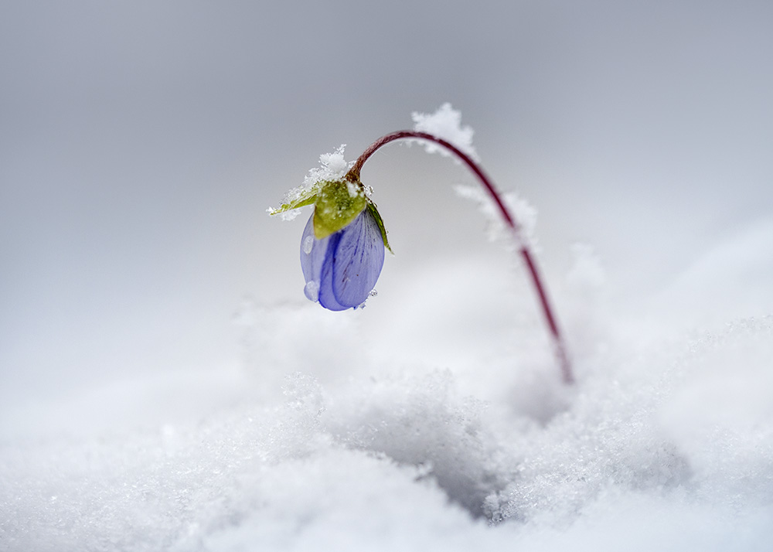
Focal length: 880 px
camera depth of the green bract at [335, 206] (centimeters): 9.5
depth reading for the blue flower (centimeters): 9.5
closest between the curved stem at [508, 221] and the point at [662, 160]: curved stem at [508, 221]
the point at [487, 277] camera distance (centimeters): 15.0
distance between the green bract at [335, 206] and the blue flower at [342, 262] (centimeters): 0.6
